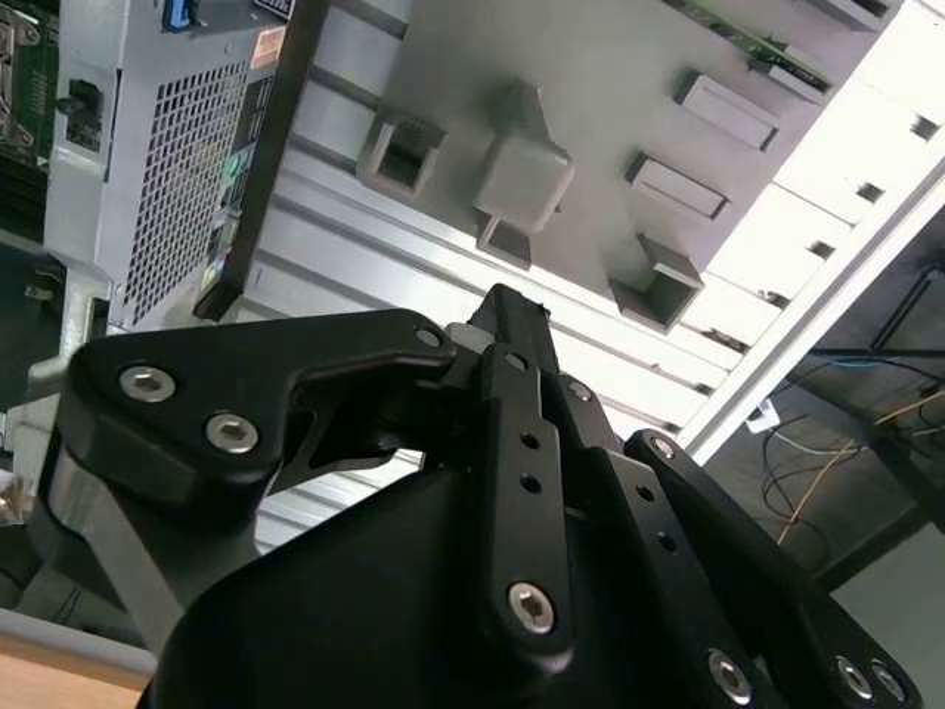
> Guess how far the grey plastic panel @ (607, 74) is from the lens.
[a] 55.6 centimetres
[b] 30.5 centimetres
[b]
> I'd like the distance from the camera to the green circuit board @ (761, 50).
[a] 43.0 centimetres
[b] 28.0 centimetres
[b]
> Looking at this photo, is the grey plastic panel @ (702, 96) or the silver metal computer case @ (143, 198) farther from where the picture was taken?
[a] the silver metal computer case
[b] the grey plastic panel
[b]
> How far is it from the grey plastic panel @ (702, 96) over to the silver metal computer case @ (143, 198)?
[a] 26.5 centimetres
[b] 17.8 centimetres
[a]
